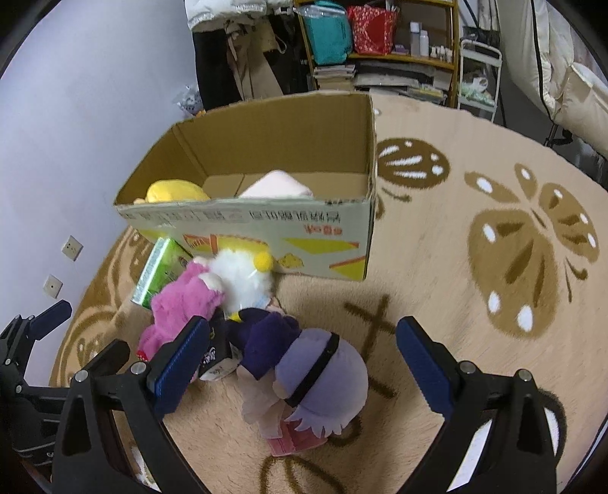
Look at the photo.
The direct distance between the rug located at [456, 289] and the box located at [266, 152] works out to 0.261m.
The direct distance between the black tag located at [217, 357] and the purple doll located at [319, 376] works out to 0.085m.
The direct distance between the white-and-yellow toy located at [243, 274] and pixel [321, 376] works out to 0.102m.
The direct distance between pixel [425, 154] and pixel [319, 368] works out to 0.307m.
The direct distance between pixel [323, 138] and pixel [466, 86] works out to 0.991m.
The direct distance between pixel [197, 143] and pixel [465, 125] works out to 0.469m.
